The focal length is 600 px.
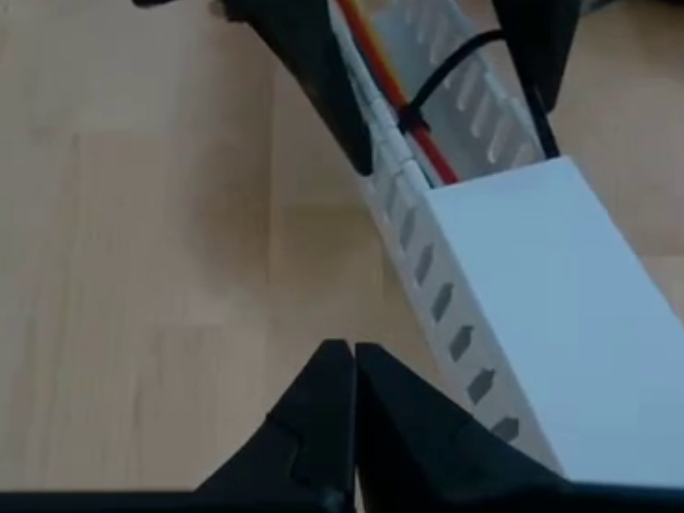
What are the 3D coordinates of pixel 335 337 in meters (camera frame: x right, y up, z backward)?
(-0.003, -0.029, -0.219)

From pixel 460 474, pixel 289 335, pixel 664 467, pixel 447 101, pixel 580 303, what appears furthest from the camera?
pixel 447 101

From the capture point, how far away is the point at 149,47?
282mm

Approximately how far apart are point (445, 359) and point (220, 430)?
0.077m

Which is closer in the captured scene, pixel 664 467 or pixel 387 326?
pixel 664 467

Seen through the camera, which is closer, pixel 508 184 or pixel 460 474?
pixel 460 474

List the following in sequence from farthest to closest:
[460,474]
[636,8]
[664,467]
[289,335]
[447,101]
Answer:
[636,8], [447,101], [289,335], [664,467], [460,474]

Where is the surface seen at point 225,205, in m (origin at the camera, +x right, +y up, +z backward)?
(-0.047, 0.020, -0.240)

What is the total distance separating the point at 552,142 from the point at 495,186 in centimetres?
3.6

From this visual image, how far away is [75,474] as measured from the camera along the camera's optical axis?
0.601 ft

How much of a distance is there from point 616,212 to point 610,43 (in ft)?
0.335

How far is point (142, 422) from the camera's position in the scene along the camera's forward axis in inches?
7.61

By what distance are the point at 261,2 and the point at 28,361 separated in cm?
14.2

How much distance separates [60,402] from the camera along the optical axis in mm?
193

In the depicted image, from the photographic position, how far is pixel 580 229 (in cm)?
18.7

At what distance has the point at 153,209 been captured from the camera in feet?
0.772

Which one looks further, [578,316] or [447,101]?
[447,101]

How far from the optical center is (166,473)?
186 millimetres

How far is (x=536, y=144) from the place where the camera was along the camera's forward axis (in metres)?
0.216

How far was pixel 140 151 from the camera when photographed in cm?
24.9

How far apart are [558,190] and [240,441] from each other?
0.423 ft

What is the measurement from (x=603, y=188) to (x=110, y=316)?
209 mm

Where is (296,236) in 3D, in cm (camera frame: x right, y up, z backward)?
(-1.8, 0.8, -23.6)
